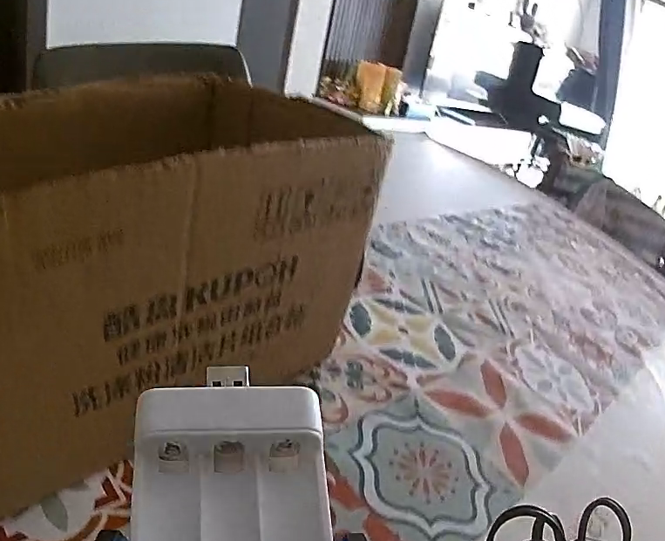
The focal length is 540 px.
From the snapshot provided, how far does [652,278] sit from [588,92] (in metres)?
4.34

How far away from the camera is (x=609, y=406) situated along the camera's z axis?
399 mm

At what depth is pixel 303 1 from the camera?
9.243ft

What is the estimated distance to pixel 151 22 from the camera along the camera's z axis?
1360 mm

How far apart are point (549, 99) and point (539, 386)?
161.04 inches

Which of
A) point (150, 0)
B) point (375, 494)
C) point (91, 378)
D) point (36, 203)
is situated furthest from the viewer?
point (150, 0)

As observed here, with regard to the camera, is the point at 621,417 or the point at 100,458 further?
the point at 621,417

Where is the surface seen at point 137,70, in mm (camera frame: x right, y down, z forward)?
(-291, -338, 786)

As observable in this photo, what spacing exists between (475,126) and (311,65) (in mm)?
1117

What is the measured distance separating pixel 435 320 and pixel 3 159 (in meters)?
0.33

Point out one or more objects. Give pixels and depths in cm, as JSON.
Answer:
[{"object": "white three-slot battery charger", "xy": [234, 532], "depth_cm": 10.8}, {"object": "open brown cardboard box", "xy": [132, 253], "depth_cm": 18.1}]

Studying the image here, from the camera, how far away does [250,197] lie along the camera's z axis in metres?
0.21

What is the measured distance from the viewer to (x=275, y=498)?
116 mm

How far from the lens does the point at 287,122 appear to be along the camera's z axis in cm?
32.1

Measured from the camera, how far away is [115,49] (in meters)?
0.76

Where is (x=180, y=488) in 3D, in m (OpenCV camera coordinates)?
(-0.035, 0.050, 0.114)

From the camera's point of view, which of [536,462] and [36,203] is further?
[536,462]

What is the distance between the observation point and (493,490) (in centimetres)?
28.5
